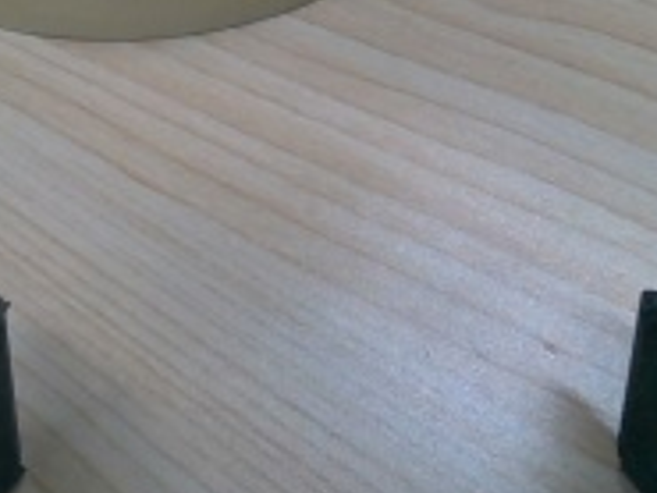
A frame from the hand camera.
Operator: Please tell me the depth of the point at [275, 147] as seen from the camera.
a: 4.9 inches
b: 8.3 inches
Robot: a
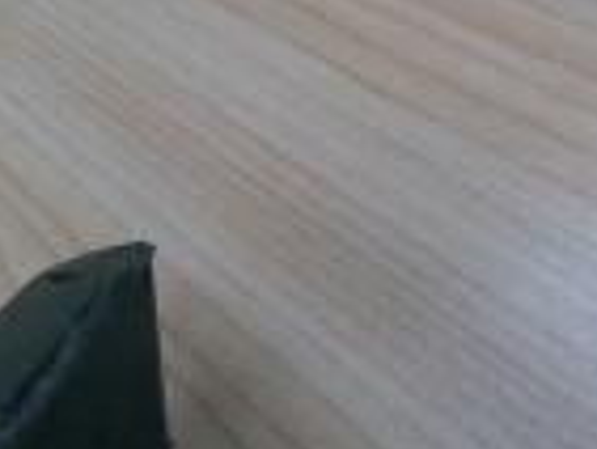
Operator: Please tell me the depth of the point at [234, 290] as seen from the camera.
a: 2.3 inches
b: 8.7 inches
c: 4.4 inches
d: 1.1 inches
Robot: c
